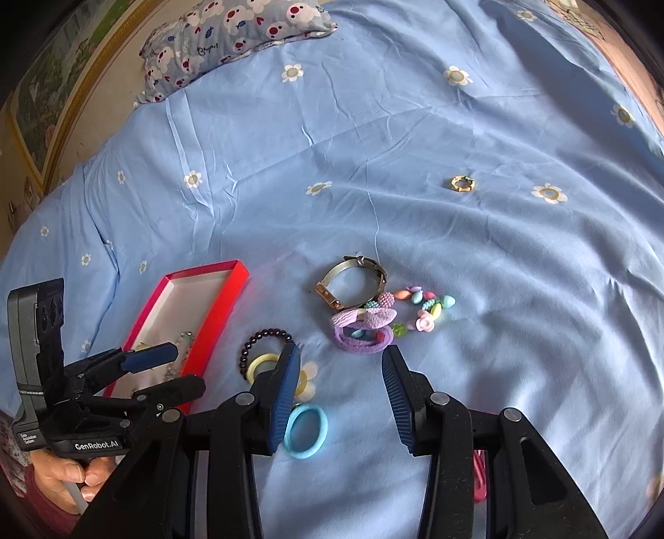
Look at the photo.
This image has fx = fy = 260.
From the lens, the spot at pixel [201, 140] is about 0.465 m away.
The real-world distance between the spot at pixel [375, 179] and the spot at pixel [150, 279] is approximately 0.586 m.
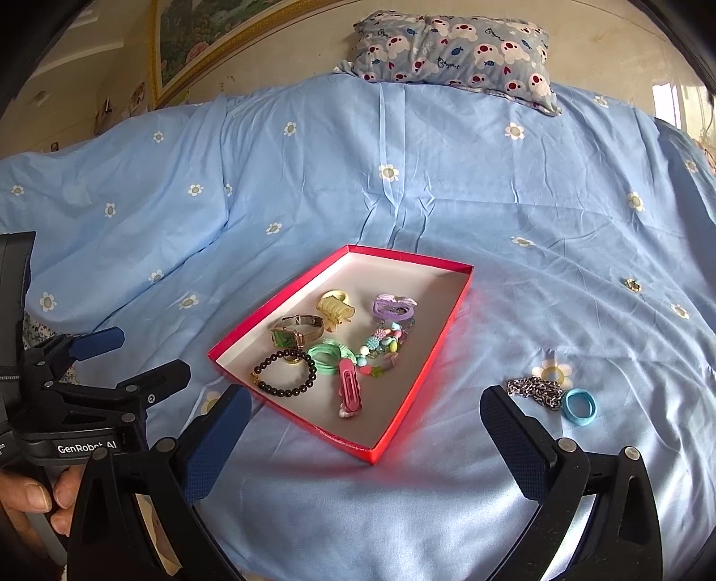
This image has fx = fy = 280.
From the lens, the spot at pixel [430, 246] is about 0.458 m away.
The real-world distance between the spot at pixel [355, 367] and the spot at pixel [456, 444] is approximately 0.125 m.
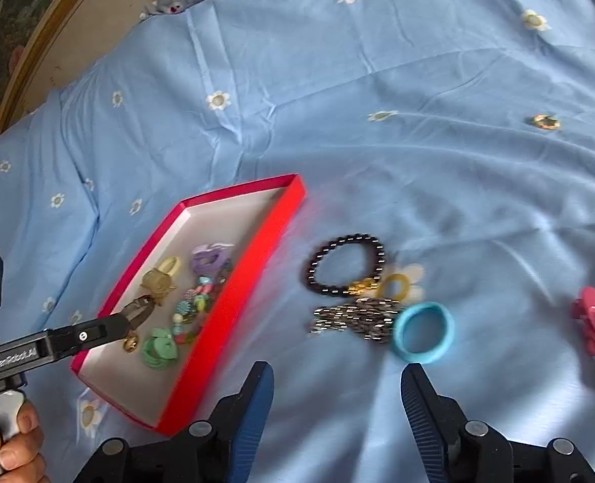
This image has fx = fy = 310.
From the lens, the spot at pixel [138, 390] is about 0.236 m away.
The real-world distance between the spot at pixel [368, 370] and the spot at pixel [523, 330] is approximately 0.089 m.
